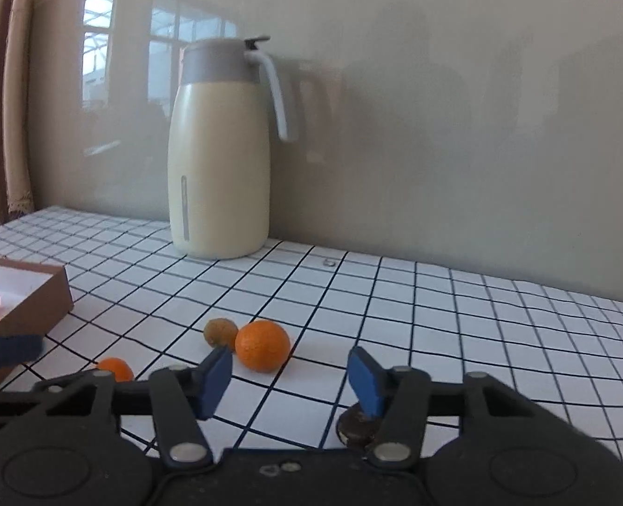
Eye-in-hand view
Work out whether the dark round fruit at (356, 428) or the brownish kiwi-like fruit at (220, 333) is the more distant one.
the brownish kiwi-like fruit
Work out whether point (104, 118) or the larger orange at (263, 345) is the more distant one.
point (104, 118)
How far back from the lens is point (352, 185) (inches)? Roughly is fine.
18 inches
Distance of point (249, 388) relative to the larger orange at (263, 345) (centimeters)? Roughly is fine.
3 centimeters
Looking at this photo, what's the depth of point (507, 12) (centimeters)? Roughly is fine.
32 centimeters
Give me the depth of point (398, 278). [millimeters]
411 millimeters
